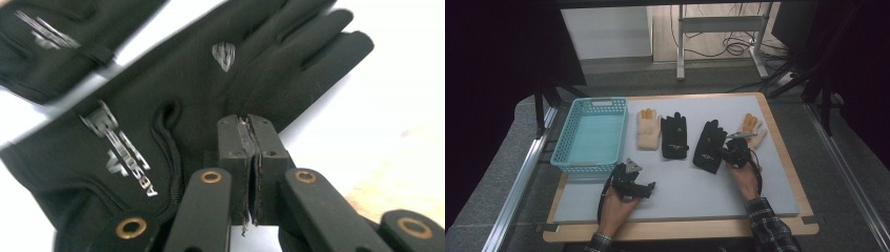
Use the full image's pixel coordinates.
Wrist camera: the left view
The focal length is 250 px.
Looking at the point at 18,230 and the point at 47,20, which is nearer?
the point at 18,230

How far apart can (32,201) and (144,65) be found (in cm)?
9.1

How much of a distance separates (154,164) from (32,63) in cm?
11.8

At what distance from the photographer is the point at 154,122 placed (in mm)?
142

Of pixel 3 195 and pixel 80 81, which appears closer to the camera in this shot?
pixel 3 195

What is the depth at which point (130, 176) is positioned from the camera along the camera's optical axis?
12.2 centimetres

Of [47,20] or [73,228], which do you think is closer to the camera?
[73,228]

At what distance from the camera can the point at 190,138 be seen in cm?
13.8

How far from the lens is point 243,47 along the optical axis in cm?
16.4

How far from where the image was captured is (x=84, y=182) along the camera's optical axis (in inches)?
4.60

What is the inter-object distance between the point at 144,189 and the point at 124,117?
0.05 metres

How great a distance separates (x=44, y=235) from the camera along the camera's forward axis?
10.1 centimetres

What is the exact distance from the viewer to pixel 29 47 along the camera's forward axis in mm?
169

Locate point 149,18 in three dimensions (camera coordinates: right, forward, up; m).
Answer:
(-0.055, 0.188, 0.081)

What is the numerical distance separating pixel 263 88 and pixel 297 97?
0.02 m

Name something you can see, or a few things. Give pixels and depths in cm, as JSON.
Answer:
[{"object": "black glove", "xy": [207, 94], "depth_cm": 15.2}]

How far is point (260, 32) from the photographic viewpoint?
0.543 feet

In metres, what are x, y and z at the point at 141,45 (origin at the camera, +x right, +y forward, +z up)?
(-0.058, 0.178, 0.058)
